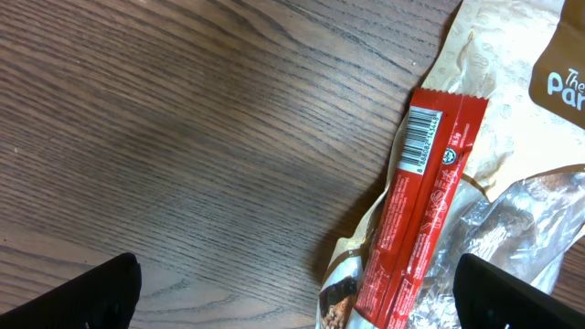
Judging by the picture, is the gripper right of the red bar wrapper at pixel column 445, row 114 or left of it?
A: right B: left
B: left
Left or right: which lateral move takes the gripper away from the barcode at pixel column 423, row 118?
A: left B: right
A: left
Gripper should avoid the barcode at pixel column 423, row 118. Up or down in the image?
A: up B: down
B: down
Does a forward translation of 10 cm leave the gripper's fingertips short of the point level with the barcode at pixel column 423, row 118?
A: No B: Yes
A: No
